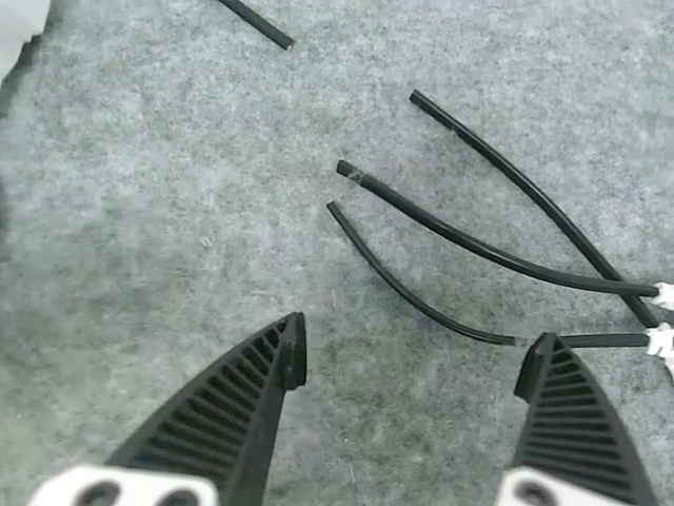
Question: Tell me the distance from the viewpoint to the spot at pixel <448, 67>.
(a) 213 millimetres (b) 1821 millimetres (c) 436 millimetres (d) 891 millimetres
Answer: (a)

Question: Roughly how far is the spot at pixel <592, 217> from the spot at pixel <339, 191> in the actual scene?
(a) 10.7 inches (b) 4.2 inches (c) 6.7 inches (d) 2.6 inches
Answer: (b)

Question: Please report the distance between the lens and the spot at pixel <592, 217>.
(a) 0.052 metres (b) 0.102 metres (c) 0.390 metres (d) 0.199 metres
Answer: (d)

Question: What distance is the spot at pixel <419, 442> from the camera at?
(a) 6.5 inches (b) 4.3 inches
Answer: (a)

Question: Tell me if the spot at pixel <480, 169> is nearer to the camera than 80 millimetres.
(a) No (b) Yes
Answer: (a)

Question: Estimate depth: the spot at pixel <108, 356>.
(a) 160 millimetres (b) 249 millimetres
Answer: (a)

